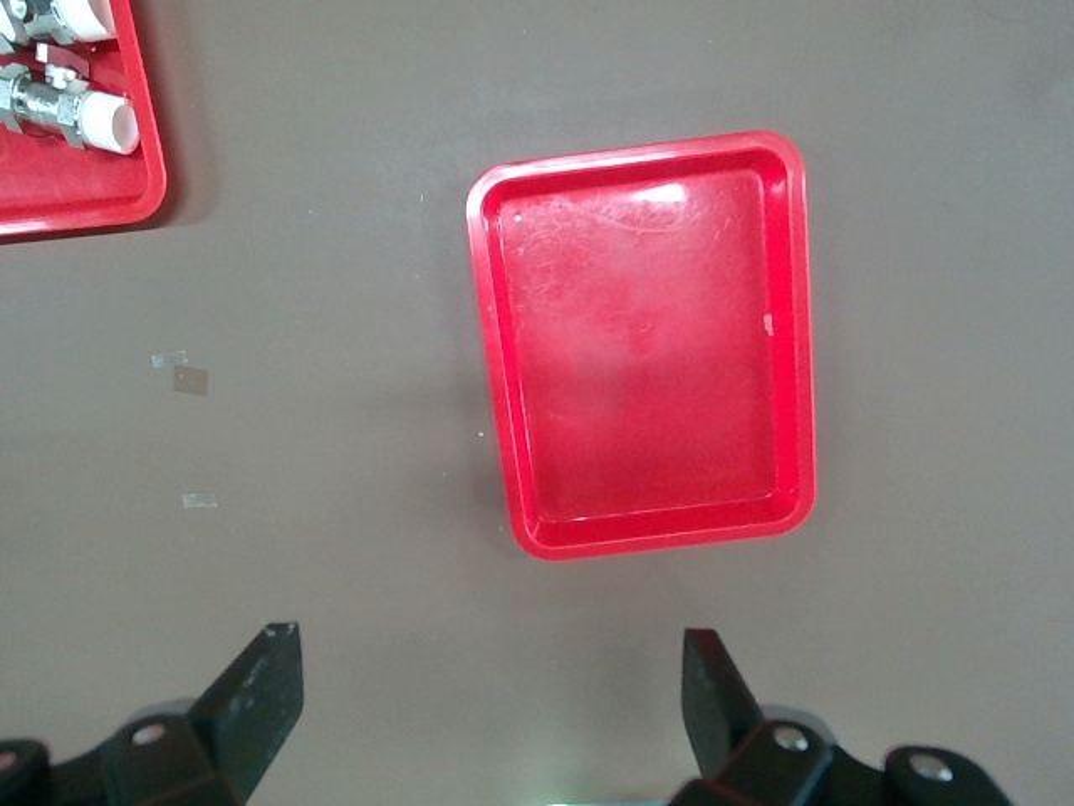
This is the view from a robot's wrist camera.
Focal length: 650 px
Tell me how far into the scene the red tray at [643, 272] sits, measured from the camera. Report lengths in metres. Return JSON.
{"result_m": 0.540}

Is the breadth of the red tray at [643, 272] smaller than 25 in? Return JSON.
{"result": true}

